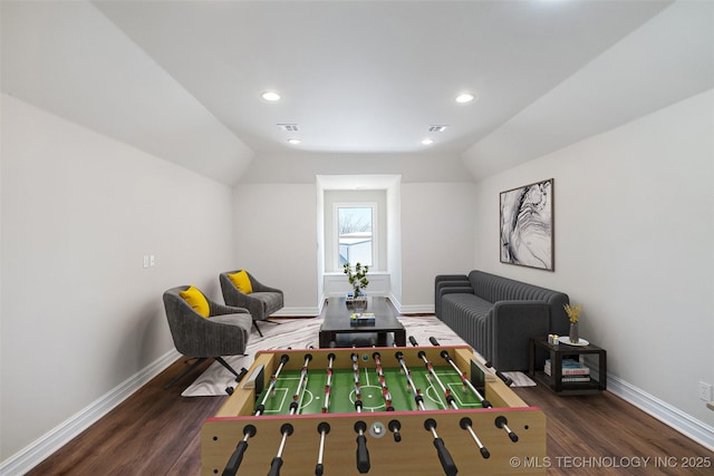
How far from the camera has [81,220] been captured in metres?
2.33

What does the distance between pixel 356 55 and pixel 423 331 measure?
11.7ft

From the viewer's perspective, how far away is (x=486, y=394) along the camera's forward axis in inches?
53.7

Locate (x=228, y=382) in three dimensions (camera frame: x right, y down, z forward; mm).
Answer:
(-1210, 1362, 2998)

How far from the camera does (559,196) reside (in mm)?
3406

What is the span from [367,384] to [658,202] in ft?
8.27

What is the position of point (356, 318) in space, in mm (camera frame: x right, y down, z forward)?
(-6, 890, 3537)

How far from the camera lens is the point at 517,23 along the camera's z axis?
1.90 meters

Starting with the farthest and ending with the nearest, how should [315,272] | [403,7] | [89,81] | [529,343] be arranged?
[315,272], [529,343], [89,81], [403,7]

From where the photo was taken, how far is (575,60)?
90.2 inches

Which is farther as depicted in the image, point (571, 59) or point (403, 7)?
point (571, 59)

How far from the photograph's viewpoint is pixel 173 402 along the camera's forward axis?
2648mm

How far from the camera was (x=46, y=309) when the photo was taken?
204cm

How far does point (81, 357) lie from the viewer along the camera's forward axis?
231 centimetres

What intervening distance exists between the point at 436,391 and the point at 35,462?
2428 mm

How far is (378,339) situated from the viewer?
11.3 ft

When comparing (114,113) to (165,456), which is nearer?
(165,456)

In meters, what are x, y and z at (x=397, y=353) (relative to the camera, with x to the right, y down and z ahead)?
(0.22, 0.62, 1.69)

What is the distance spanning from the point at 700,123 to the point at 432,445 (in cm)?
266

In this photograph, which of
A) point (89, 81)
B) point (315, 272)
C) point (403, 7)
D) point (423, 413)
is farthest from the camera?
point (315, 272)

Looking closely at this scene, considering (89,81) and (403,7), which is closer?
(403,7)

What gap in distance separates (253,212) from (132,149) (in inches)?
102

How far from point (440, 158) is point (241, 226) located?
3.50 meters
